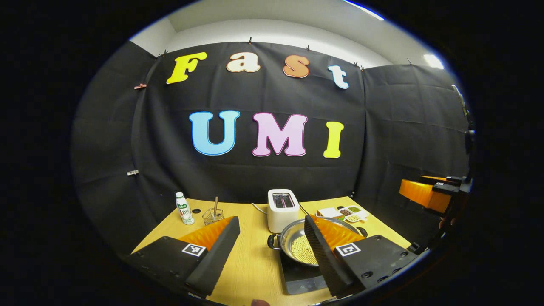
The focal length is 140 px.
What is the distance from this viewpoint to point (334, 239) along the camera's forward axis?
7.9 centimetres

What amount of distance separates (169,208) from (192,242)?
3.777 feet

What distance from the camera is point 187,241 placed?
0.071 m

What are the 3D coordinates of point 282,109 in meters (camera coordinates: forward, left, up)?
(0.868, -0.079, 0.356)

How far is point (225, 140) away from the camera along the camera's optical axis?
83.9 cm

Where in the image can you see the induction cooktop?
[299,278]

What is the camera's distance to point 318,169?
3.206ft

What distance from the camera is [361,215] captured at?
55.1 centimetres

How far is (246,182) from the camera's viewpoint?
0.910m

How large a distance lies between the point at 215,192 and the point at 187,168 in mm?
275

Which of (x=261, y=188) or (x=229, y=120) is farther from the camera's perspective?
(x=261, y=188)

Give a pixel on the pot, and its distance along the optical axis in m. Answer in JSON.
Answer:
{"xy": [293, 246], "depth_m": 0.367}

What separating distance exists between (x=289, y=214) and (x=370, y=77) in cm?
152.4

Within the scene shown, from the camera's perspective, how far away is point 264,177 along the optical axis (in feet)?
3.026

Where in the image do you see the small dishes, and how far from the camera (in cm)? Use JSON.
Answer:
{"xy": [346, 212], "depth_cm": 60.8}

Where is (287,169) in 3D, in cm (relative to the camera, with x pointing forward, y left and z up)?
(93.8, -11.5, -11.1)

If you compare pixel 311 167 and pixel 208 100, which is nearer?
pixel 208 100

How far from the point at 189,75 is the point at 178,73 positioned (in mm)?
125

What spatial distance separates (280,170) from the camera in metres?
0.932
